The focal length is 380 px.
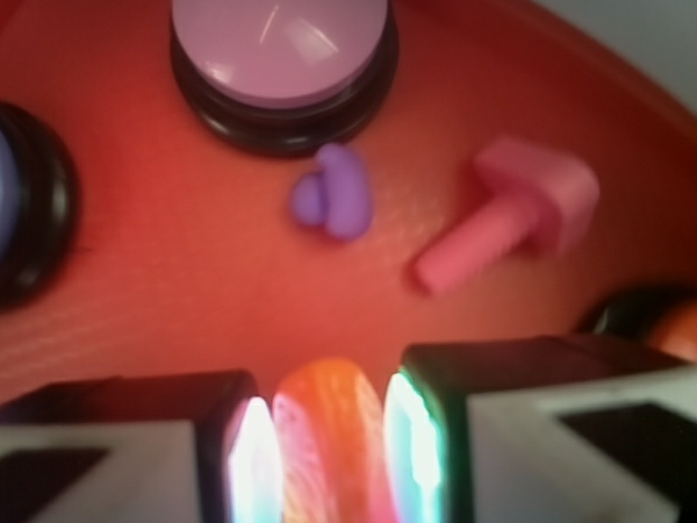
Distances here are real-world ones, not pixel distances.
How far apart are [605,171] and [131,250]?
7.60 inches

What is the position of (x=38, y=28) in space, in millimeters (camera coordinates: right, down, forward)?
(-132, -100, 143)

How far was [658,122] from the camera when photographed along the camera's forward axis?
0.508 feet

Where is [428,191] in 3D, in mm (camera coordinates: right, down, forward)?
(31, -27, 150)

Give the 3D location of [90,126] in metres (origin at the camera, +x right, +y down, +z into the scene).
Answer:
(-0.103, -0.054, 0.143)

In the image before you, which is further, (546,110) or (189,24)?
(546,110)

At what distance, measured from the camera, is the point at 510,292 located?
15.1cm

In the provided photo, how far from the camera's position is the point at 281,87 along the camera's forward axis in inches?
4.80

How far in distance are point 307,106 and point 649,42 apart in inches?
5.23

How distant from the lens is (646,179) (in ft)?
0.52

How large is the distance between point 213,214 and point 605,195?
0.16 m

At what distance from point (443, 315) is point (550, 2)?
12.6 centimetres

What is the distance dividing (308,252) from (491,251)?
0.07m

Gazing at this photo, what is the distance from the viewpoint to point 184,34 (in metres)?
0.12

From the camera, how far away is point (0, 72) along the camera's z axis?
141 millimetres

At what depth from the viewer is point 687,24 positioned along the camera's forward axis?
4.82 inches

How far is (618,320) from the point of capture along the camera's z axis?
13.9 centimetres

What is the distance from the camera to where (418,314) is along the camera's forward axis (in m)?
0.15

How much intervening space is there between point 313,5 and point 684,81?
148 millimetres

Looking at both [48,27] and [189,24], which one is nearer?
[189,24]

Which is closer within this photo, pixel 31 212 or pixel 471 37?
pixel 31 212
